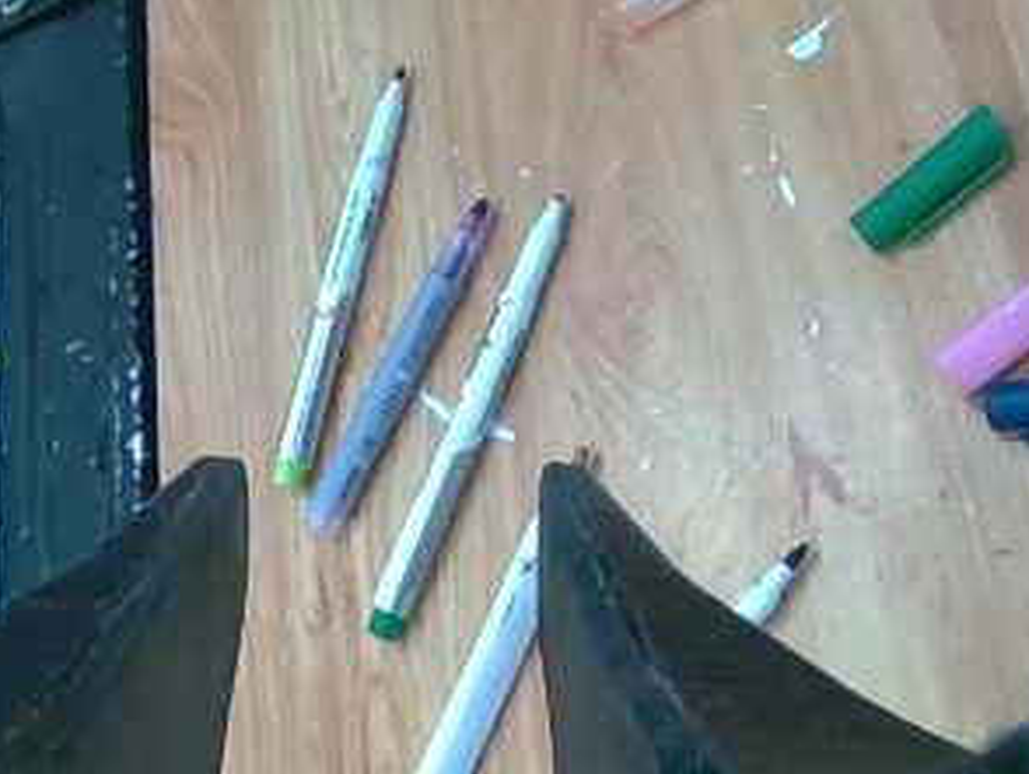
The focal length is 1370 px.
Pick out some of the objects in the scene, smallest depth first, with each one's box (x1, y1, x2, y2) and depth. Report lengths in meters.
- dark green marker cap: [850, 105, 1015, 252]; 0.320 m
- white marker: [368, 196, 567, 641]; 0.365 m
- purple marker: [308, 200, 494, 532]; 0.386 m
- white marker: [273, 67, 410, 487]; 0.410 m

